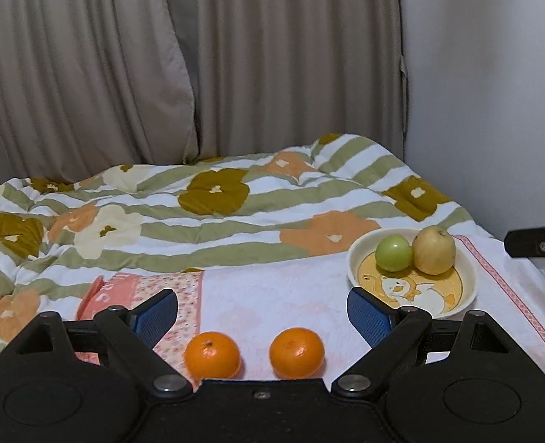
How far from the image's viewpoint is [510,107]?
73.5 centimetres

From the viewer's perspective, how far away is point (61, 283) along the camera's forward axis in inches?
28.71

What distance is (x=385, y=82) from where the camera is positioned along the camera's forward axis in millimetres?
1332

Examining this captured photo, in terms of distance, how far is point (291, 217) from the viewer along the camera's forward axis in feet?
3.004

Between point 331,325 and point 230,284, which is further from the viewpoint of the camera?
point 230,284

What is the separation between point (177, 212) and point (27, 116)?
1.031m

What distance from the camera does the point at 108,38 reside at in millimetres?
1030

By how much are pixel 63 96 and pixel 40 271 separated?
35.12 inches

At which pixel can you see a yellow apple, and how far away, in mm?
[433,250], 389 mm

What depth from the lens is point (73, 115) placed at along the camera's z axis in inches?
46.97

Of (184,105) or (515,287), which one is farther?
(184,105)

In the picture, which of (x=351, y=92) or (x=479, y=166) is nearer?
(x=479, y=166)

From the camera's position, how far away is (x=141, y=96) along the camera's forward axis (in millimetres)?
1143

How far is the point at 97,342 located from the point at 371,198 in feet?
3.029

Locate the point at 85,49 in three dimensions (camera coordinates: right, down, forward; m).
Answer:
(-0.809, -0.755, 1.026)

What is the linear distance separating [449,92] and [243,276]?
3.683 feet

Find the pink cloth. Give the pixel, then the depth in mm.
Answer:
(279,300), 411 mm

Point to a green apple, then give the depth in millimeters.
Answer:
(393,253), 410 millimeters

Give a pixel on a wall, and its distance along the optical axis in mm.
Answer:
[497,99], 787 mm

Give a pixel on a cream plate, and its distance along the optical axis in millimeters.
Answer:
(465, 267), 394 millimeters

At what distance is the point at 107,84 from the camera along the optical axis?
115.4 cm

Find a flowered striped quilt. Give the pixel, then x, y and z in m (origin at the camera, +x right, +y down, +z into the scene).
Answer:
(204,203), at (-0.225, -0.059, 1.019)

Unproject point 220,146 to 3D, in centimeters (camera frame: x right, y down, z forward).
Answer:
(-23.9, -35.1, 140.7)
